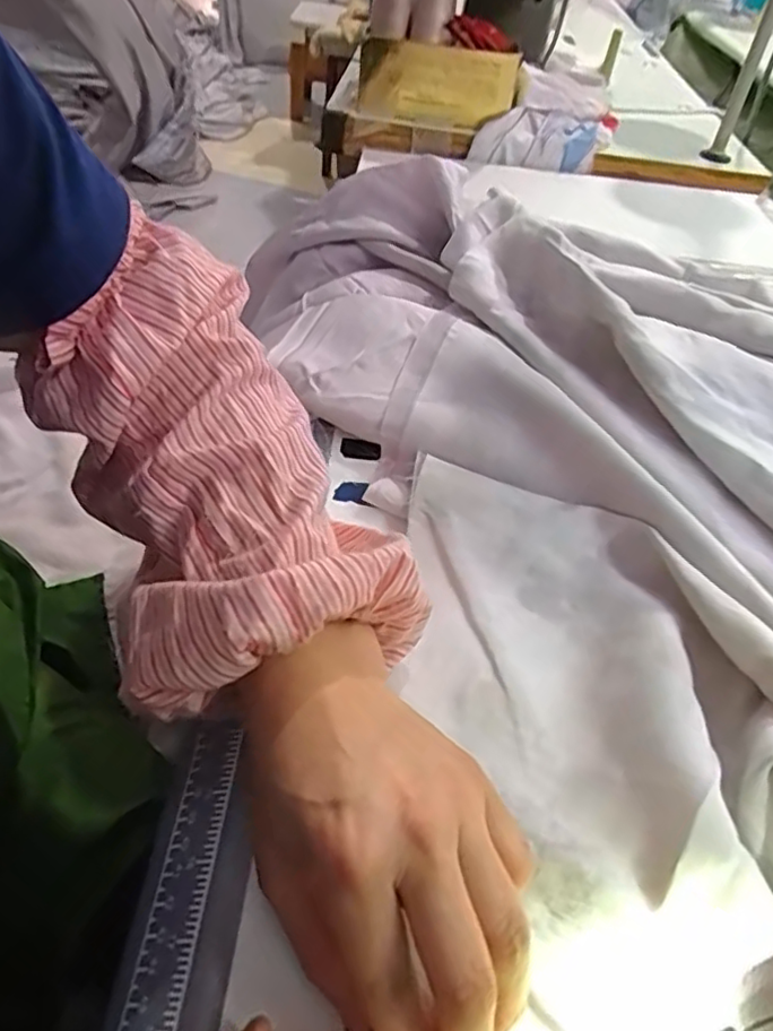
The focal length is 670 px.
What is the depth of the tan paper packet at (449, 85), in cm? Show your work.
Endpoints: (360, 76), (514, 95)
Actual size ≈ 17.9 cm
Apparent size = √((514 - 360)² + (95 - 76)²) = 155 px
Distance = focal length × actual size / apparent size = 670 × 17.9 / 155 = 77.4 cm
